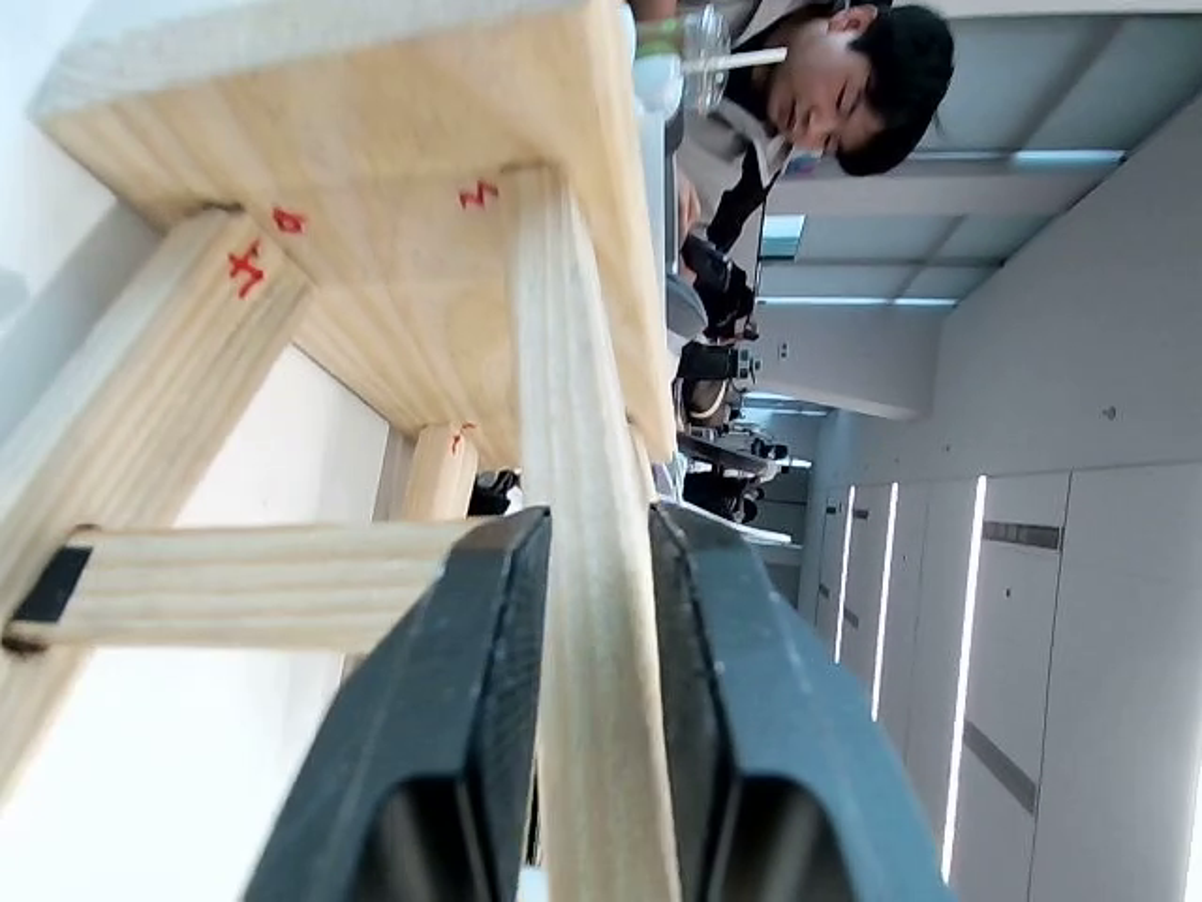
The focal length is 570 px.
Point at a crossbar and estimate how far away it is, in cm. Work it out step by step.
Location: (243, 585)
Edges: (240, 529), (242, 648)
Apparent size = sqrt((242 - 240)**2 + (648 - 529)**2) = 119 px
Physical size ~ 3.0 cm
Depth = focal length * physical size / apparent size = 570 * 3.0 / 119 = 14.4 cm
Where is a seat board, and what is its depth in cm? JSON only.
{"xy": [359, 113], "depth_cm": 14.8}
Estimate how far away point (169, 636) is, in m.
0.141
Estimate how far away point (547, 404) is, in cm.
13.8
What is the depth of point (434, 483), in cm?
34.7
